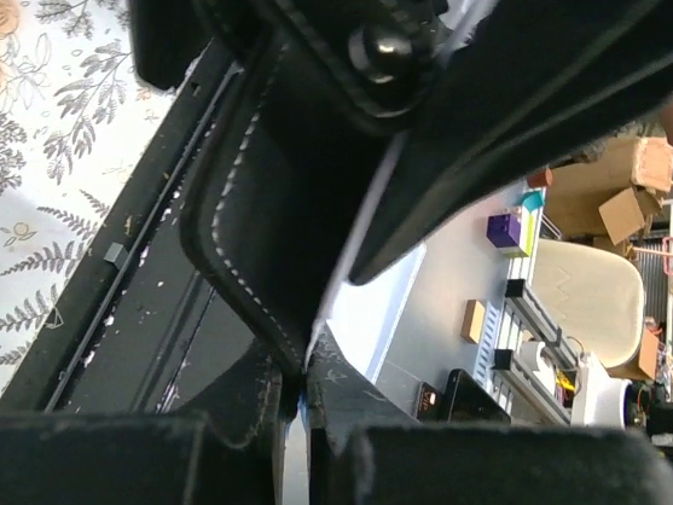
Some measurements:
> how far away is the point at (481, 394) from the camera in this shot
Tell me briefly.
In this image, the depth of the point at (481, 394) is roughly 646 millimeters.
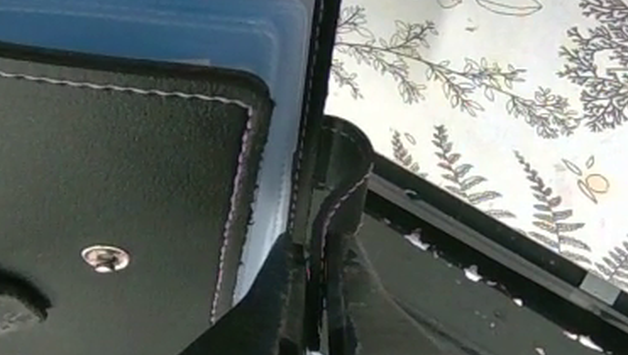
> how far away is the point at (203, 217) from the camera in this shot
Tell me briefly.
In this image, the depth of the point at (203, 217) is roughly 128 millimeters.
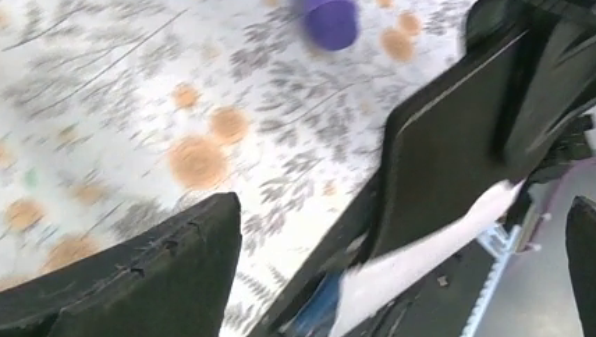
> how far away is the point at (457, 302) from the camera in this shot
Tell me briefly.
In this image, the depth of the point at (457, 302) is roughly 524 millimeters.
